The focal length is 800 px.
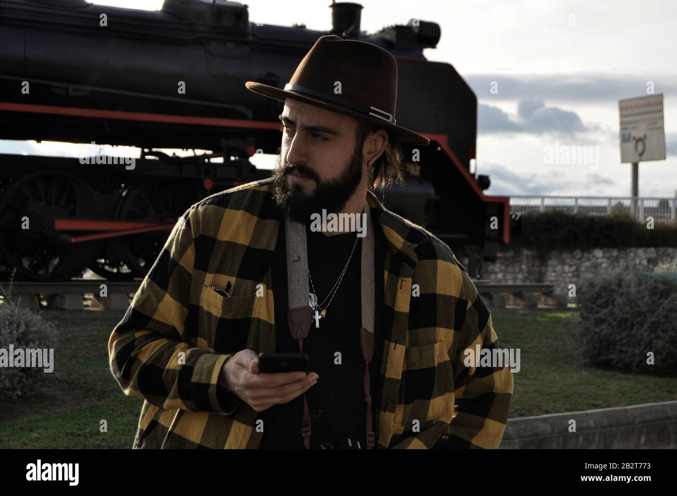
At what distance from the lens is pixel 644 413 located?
607cm

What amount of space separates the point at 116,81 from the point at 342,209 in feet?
28.7

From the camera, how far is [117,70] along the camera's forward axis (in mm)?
10469

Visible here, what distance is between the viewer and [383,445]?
2324mm

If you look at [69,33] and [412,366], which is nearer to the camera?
[412,366]

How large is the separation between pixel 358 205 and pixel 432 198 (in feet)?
33.2

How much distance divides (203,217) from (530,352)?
23.5ft

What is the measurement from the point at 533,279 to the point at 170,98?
1372 cm

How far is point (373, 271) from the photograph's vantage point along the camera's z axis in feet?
7.96

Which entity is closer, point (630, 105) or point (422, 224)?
point (422, 224)

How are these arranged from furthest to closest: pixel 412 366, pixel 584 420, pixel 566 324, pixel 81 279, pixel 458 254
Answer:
1. pixel 458 254
2. pixel 81 279
3. pixel 566 324
4. pixel 584 420
5. pixel 412 366

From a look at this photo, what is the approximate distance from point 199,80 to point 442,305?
915cm

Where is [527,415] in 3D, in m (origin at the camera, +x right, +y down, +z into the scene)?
(1.45, 1.28, 6.16)

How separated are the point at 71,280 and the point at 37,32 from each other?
3321 mm

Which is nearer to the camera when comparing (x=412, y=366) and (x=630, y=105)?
(x=412, y=366)

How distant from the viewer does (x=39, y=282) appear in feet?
30.9

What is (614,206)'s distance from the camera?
25.1 metres

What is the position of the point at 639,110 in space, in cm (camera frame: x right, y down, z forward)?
(1192, -547, 3189)

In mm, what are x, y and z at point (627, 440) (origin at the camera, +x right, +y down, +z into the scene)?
(2122, 1412, 5914)

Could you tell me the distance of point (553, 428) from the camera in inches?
216

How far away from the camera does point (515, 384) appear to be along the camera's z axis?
23.9 feet

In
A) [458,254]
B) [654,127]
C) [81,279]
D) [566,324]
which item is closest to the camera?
[566,324]

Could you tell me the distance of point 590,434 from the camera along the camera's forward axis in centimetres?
571
